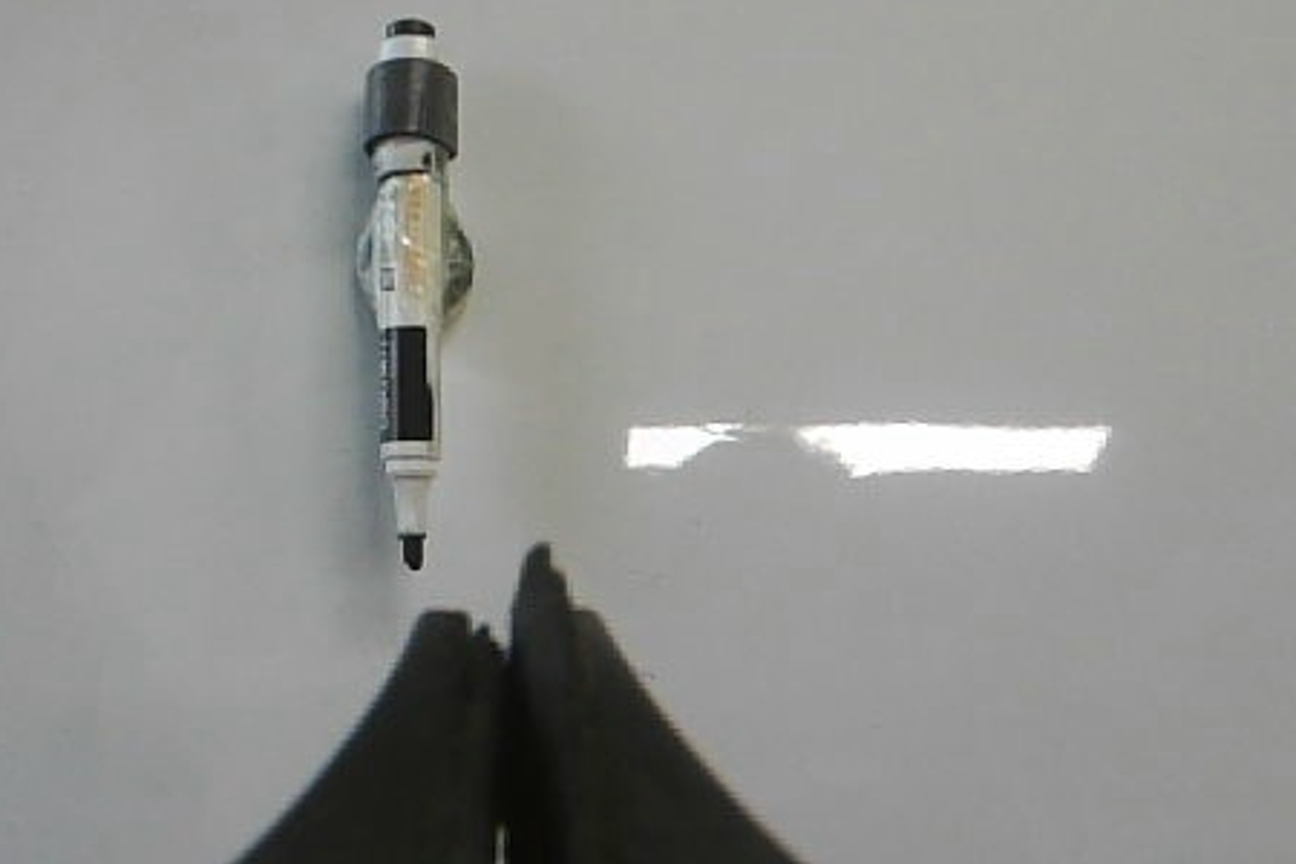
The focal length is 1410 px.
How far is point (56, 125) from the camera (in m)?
0.382
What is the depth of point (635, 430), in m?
0.367
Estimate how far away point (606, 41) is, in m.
0.382
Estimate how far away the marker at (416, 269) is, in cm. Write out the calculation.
Physical size ≈ 13.8 cm
Endpoints: (416, 21), (416, 568)
Size in pixels = 568 - 21 = 547 px
Distance from the camera = focal length · physical size / size in pixels = 1410 · 13.8 / 547 = 35.6 cm
